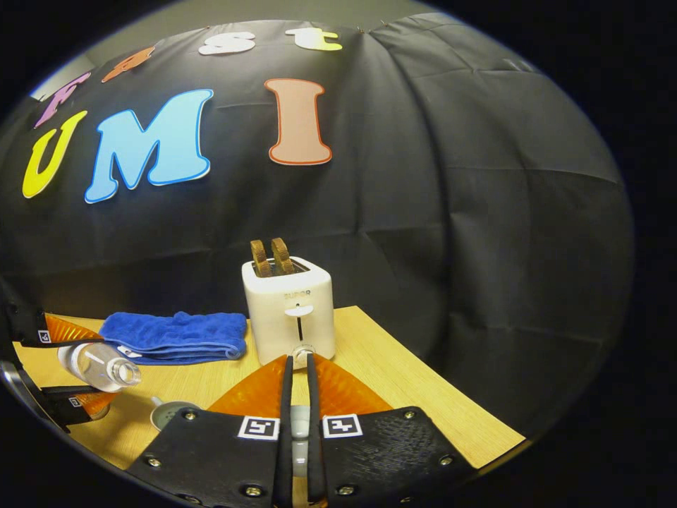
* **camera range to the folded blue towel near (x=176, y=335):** 12.8 inches
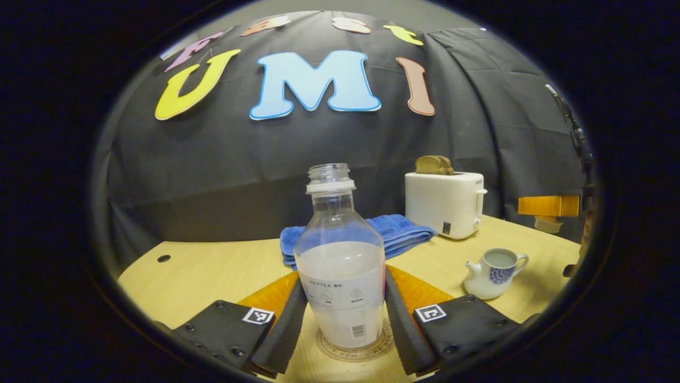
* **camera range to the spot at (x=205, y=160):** 14.0 inches
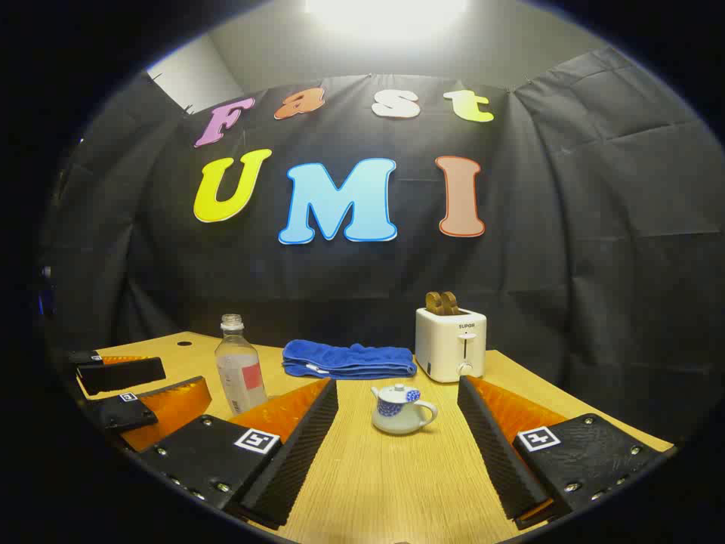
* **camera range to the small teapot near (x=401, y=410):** 10.9 inches
